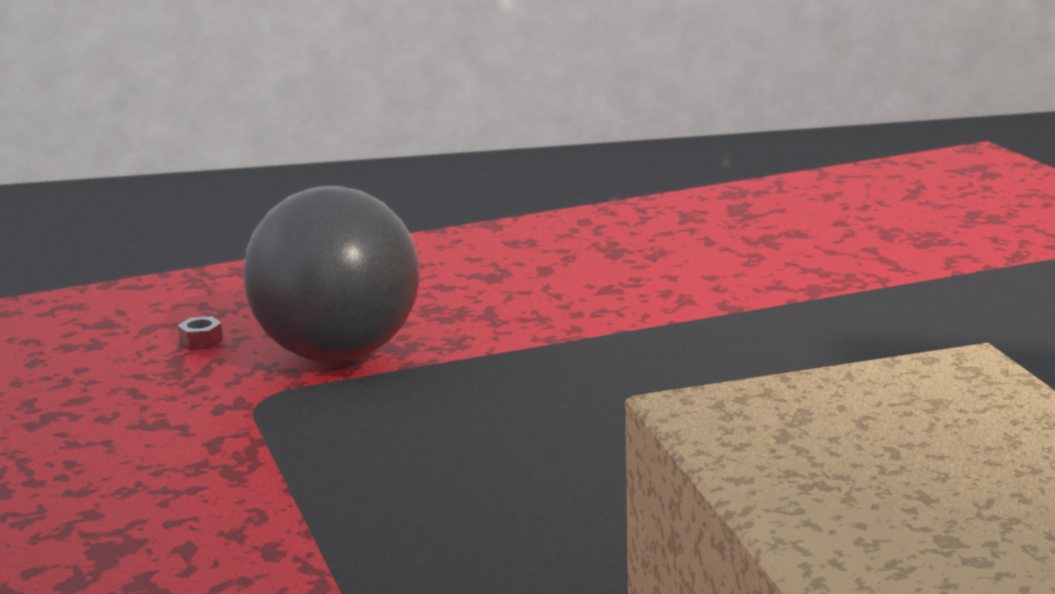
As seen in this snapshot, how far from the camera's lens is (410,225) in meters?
3.197

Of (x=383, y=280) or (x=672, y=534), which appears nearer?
(x=672, y=534)

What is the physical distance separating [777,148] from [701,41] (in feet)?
0.905

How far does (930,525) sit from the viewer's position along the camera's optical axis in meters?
0.196

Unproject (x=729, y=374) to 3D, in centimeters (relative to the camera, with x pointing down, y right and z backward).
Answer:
(1.9, 4.8, -41.6)

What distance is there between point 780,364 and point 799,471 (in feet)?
0.700

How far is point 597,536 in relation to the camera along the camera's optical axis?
1.129ft

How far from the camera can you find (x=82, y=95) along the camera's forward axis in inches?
137.27

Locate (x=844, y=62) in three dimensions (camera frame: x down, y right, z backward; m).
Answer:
(-0.496, 0.671, -3.672)

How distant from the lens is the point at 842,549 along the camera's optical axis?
0.191m

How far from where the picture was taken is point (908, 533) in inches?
7.65

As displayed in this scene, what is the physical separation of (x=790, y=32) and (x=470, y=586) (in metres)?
3.407

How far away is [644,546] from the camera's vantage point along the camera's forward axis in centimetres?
23.2

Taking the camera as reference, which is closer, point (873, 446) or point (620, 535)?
point (873, 446)

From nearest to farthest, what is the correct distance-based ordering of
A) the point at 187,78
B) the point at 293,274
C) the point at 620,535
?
the point at 620,535 → the point at 293,274 → the point at 187,78

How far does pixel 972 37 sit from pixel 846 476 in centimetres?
364.4

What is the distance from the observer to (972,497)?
202mm
